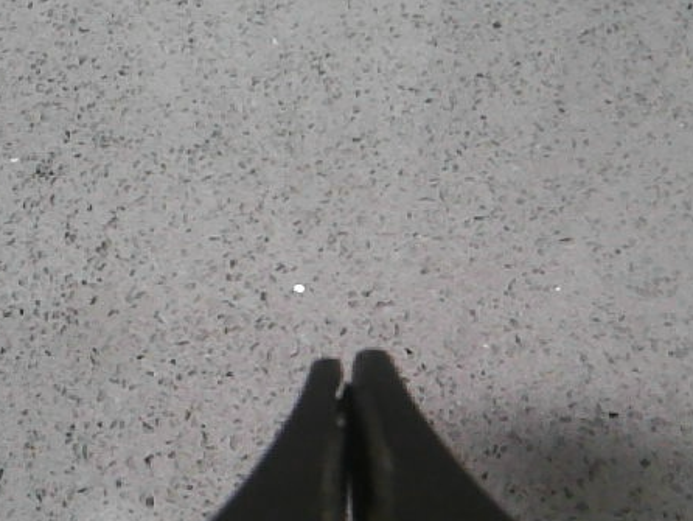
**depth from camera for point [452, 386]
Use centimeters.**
22.3

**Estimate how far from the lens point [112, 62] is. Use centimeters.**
27.0

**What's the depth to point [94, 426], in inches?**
8.7

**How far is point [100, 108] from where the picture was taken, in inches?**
10.3

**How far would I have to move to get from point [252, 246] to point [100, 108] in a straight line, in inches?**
3.0

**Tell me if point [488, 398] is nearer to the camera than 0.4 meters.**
yes

